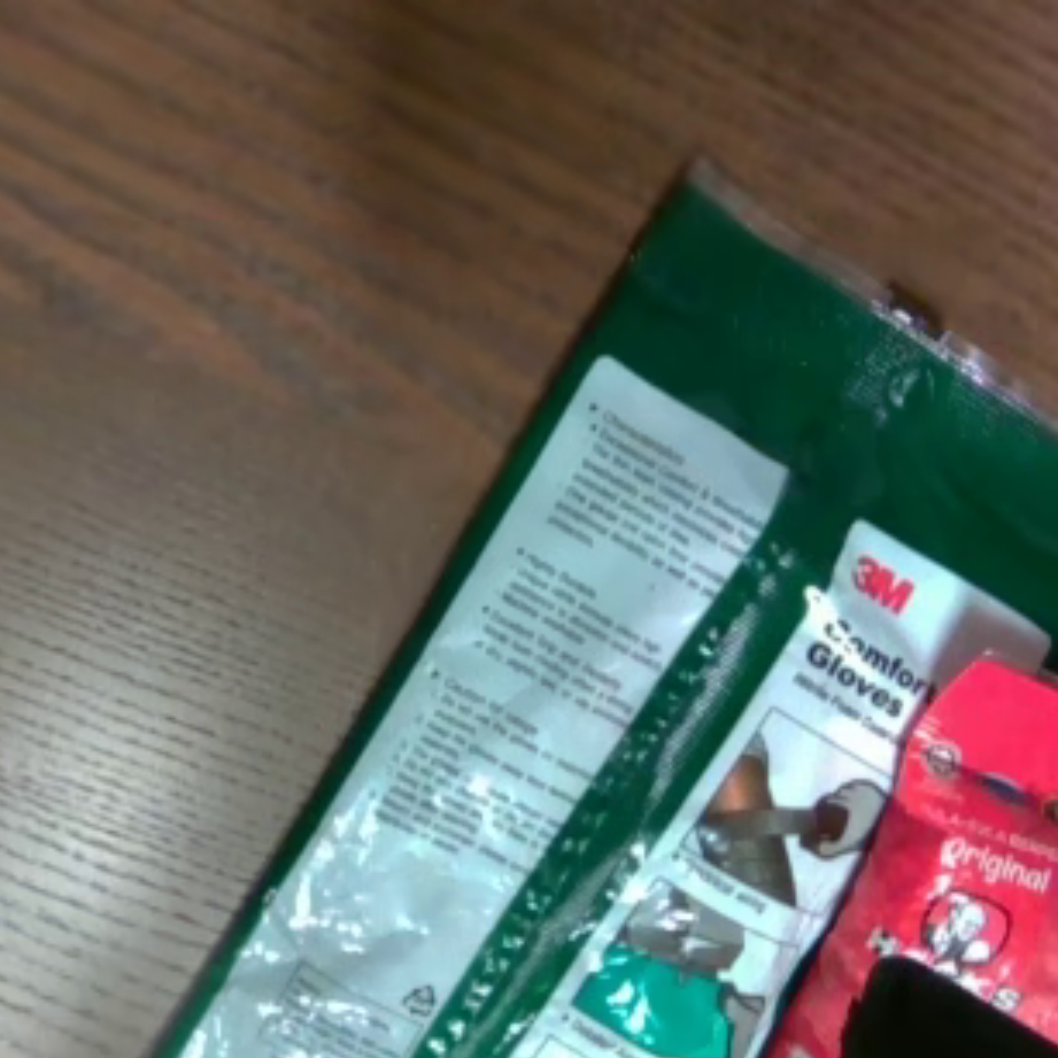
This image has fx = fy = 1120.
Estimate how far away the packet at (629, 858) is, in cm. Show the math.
Real size ≈ 11.9 cm
Endpoints: (374, 697), (794, 962)
Size in pixels = √((794 - 374)² + (962 - 697)²) = 497 px
Depth = focal length × real size / size in pixels = 1120 × 11.9 / 497 = 26.8 cm
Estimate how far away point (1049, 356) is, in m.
0.26
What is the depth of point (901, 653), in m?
0.25
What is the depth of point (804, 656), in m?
0.25
